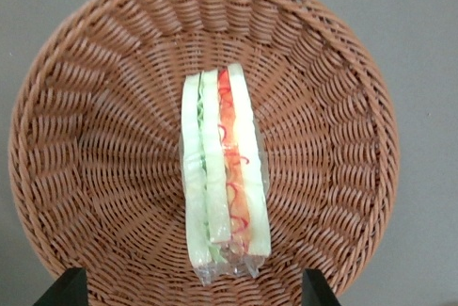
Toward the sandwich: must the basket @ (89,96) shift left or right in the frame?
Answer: Right
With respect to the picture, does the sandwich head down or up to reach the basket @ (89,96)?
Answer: Up
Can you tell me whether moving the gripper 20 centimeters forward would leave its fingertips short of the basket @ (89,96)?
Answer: Nope
